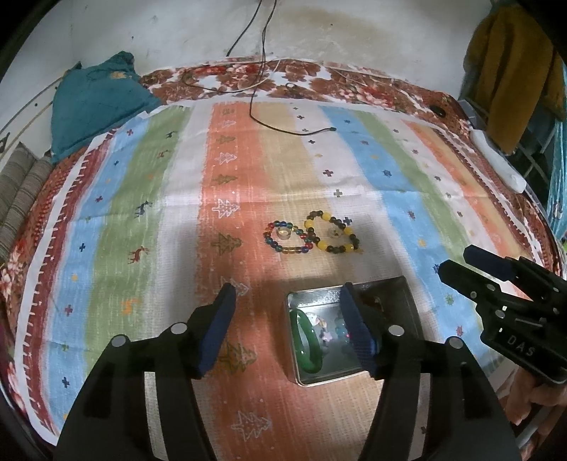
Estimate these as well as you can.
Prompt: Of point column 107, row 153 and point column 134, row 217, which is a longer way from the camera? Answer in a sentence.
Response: Given point column 107, row 153 and point column 134, row 217, the farther one from the lens is point column 107, row 153.

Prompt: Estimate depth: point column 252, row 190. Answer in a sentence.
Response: Along the camera's viewing axis, point column 252, row 190 is 35.8 centimetres out.

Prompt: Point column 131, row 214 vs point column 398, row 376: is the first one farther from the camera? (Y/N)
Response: Y

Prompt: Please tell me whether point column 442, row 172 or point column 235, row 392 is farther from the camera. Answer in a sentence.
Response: In this photo, of point column 442, row 172 and point column 235, row 392, the more distant one is point column 442, row 172.

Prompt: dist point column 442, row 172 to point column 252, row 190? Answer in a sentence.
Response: The vector from point column 442, row 172 to point column 252, row 190 has a length of 54.0 centimetres.

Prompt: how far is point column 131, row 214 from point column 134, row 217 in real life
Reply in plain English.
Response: Straight-line distance, point column 134, row 217 to point column 131, row 214: 1.2 centimetres.

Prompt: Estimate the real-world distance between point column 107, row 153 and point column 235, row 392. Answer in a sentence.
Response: Measured in 3D, the distance from point column 107, row 153 to point column 235, row 392 is 58.3 centimetres.

